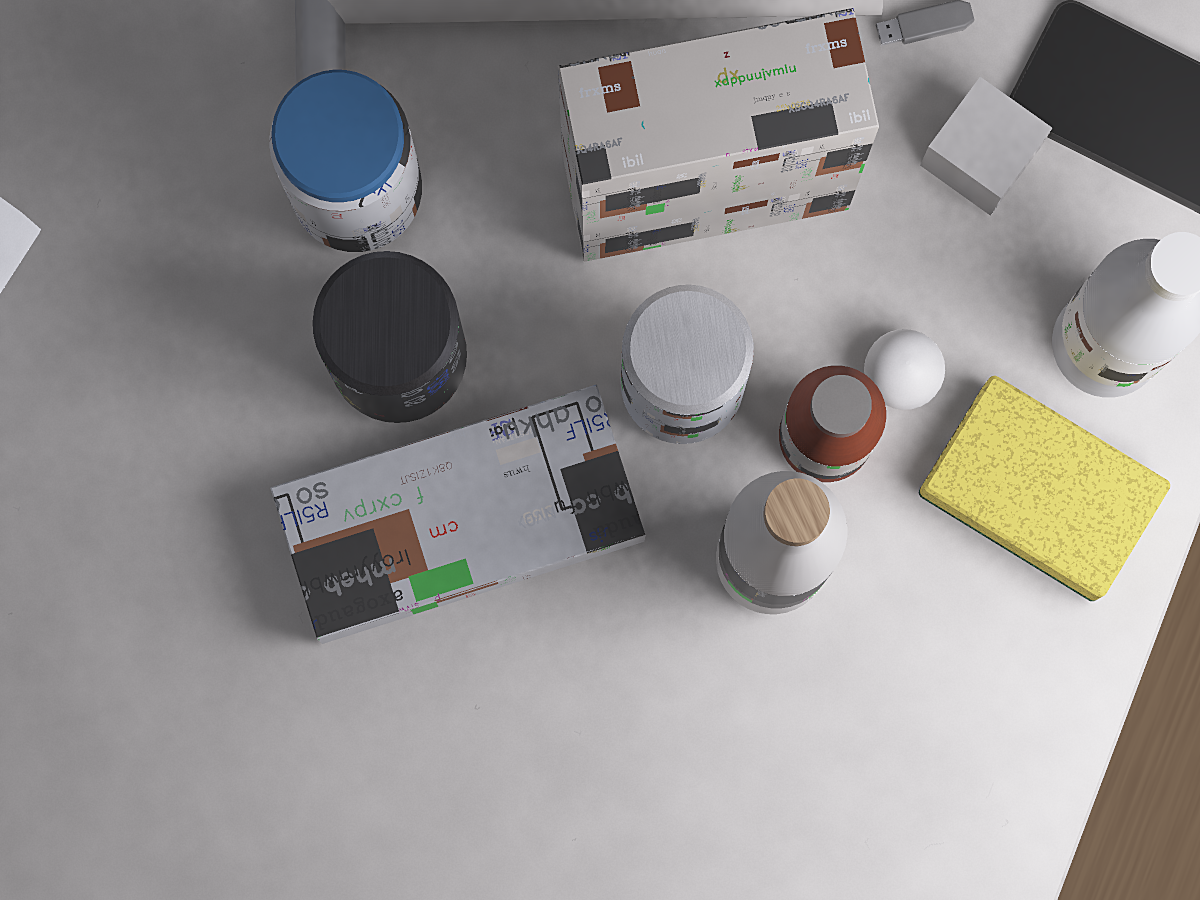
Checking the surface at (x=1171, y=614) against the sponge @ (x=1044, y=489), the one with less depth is the sponge @ (x=1044, y=489).
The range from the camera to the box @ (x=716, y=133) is 1.6m.
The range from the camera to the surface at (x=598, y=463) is 1.7m.
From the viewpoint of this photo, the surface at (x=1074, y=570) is 1.7m away.
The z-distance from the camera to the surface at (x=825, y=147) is 1.6m.
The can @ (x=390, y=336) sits 1.7m from the camera.
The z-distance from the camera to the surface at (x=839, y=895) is 1.7m.
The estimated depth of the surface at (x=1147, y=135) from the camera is 1.8m.
